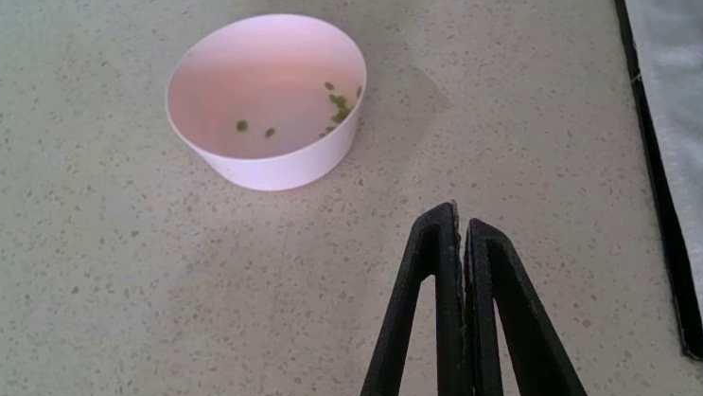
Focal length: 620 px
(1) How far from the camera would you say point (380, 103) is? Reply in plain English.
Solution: Estimated at 0.418 m.
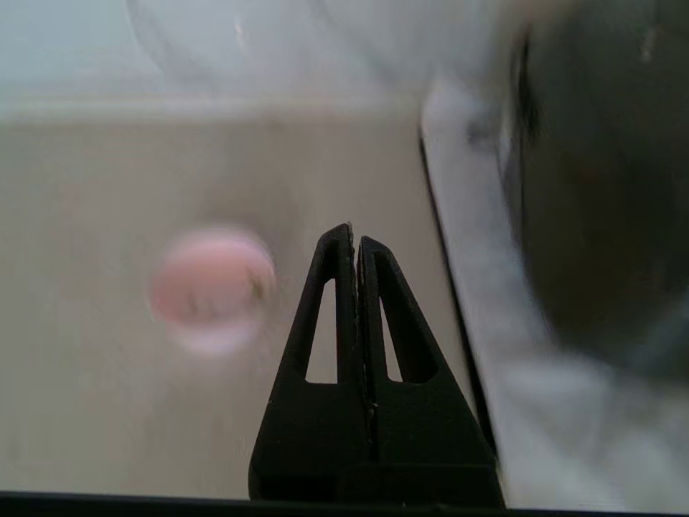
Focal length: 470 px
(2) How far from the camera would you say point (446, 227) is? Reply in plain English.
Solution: Estimated at 0.529 m.
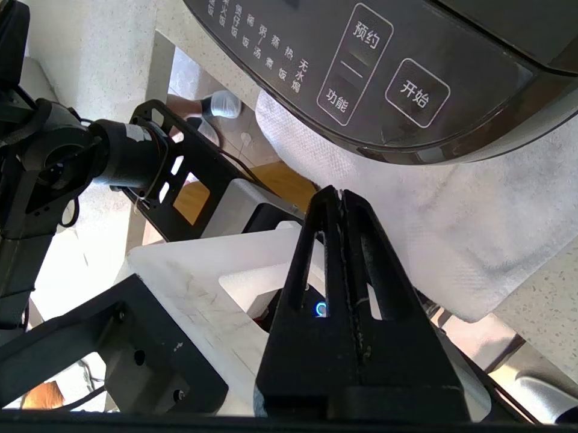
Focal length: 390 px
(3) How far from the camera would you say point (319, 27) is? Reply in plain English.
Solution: Estimated at 0.166 m.
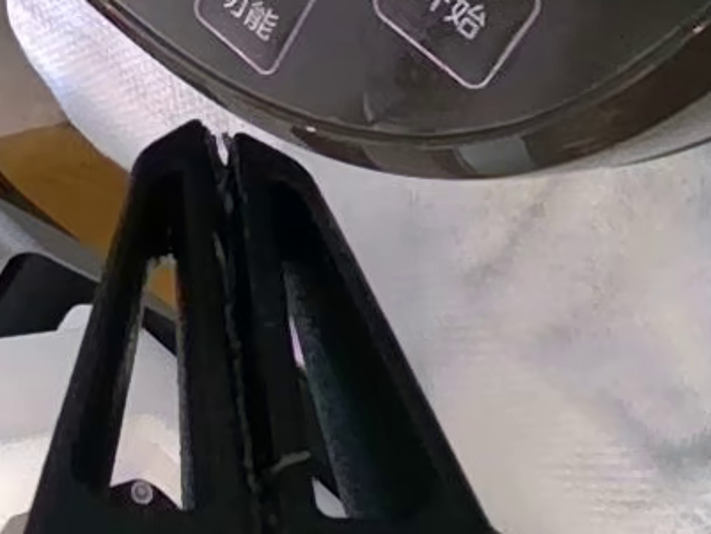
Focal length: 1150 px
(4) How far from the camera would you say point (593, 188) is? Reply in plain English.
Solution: Estimated at 0.387 m.
